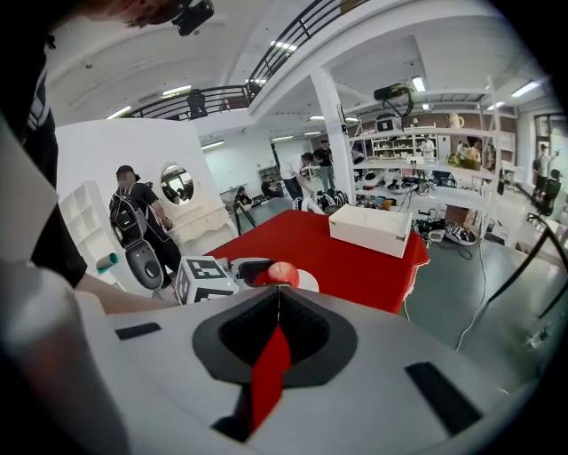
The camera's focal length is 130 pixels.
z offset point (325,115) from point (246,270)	5 feet
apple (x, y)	(282,271)
